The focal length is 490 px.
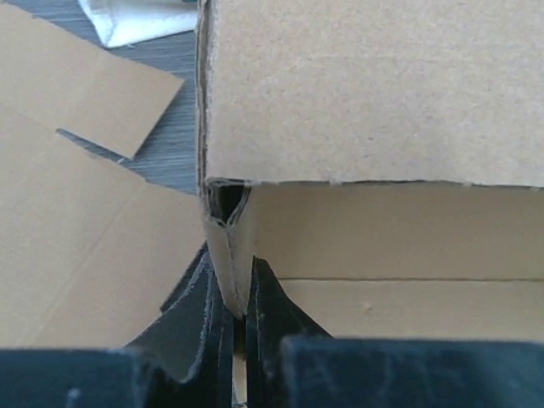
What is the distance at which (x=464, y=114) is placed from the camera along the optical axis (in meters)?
0.079

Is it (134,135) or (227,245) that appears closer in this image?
(227,245)

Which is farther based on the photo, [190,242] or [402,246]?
[190,242]

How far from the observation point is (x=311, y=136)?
7.6 cm

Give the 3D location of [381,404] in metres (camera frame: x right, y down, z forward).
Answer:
(0.007, 0.013, 0.032)

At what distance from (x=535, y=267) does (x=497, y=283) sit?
0.020 metres

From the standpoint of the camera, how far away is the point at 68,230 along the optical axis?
0.251 metres

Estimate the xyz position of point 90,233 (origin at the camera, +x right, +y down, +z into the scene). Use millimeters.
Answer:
(-95, 16, 251)

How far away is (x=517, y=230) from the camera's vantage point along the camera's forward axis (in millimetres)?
190

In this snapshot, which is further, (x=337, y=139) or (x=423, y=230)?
(x=423, y=230)

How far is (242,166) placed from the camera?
0.243 ft

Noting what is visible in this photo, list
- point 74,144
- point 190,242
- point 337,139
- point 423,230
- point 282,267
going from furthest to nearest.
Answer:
point 74,144, point 190,242, point 282,267, point 423,230, point 337,139

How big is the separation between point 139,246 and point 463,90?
0.200 meters

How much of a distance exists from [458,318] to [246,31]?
0.188 meters

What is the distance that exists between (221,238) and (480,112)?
0.150 ft

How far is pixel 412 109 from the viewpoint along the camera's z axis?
0.258 ft

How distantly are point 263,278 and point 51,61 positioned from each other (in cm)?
24.1

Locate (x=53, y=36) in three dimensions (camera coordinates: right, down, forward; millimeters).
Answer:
(-138, -105, 303)

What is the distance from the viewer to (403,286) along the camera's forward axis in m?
0.232

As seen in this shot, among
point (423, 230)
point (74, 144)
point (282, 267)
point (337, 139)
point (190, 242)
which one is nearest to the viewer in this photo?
point (337, 139)

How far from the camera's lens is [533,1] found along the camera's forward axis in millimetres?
89

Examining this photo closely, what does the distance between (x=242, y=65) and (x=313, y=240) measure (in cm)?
12.2

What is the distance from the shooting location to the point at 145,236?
0.827ft
